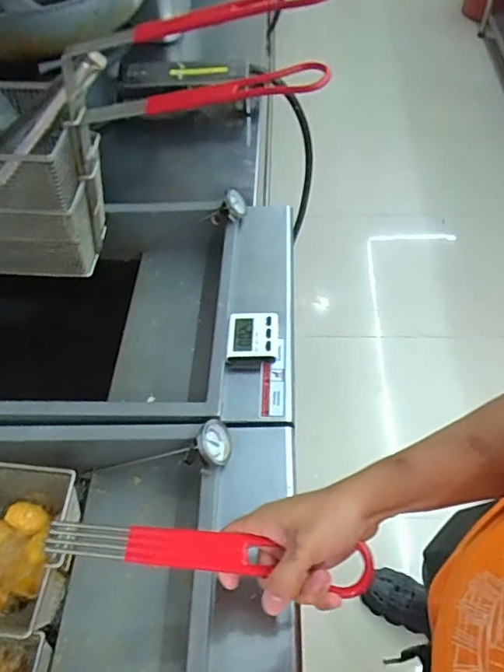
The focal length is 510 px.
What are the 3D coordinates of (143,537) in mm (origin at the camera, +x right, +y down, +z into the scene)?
(-95, 178, 453)

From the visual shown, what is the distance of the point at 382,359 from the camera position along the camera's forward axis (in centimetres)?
176.9

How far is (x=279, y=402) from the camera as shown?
2.069 feet

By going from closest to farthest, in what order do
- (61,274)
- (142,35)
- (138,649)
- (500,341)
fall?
(138,649), (61,274), (142,35), (500,341)

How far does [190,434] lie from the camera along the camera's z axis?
59.8cm

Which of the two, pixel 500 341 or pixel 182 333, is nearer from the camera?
pixel 182 333

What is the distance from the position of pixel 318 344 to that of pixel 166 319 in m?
0.98

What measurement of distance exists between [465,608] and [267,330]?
395mm

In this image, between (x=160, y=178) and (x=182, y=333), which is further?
(x=160, y=178)

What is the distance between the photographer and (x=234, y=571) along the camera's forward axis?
430 mm

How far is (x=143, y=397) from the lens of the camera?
0.74 m

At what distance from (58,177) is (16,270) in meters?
0.22

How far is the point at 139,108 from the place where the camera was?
22.88 inches

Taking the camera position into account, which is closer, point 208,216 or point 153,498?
point 153,498

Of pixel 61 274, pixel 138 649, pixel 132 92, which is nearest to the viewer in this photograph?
pixel 138 649

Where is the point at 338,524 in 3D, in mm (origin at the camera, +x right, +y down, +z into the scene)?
(70, 151, 413)

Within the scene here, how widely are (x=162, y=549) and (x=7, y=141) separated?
24.36 inches

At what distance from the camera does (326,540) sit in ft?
1.34

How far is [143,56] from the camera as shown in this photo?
3.190 ft

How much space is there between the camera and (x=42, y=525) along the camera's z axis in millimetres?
652

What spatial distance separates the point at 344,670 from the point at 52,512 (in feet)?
2.81

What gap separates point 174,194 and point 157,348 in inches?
20.13

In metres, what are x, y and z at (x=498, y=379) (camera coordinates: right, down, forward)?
(0.850, 0.151, 1.772)
